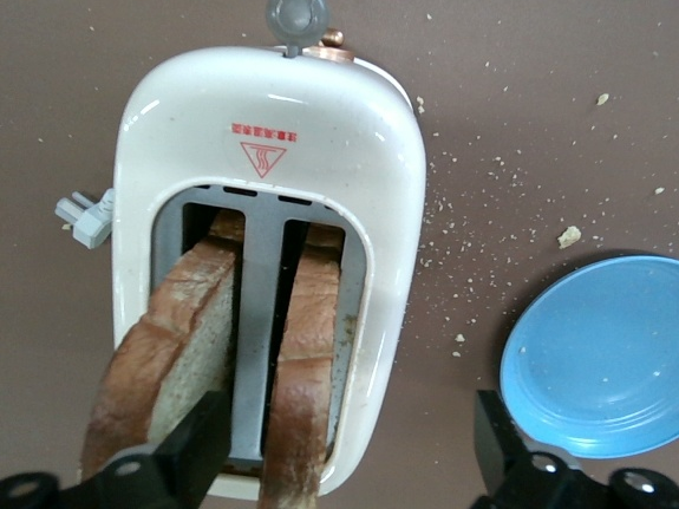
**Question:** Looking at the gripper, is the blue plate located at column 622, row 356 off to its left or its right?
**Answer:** right

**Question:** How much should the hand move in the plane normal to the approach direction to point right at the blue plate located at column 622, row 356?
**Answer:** right 21.9 cm and down 6.7 cm

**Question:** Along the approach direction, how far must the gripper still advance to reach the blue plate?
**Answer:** 22.5 cm

